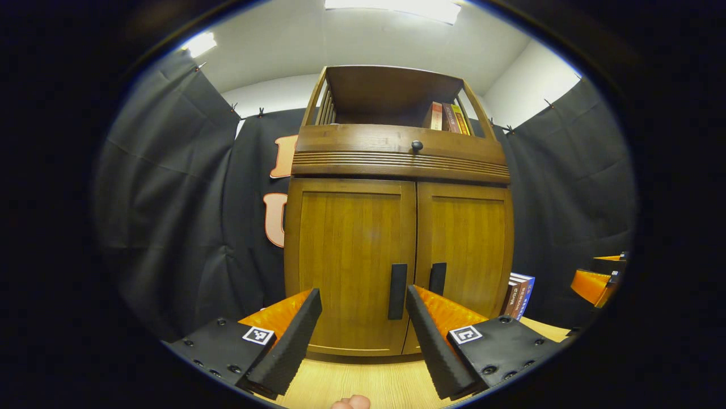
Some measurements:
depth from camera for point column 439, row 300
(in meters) about 0.111 m
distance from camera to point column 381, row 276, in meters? about 0.351 m
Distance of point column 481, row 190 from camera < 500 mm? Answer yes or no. yes
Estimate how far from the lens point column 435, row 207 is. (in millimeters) about 380 mm
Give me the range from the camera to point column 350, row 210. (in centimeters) about 37.8 cm
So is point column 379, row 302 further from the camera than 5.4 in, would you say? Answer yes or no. yes
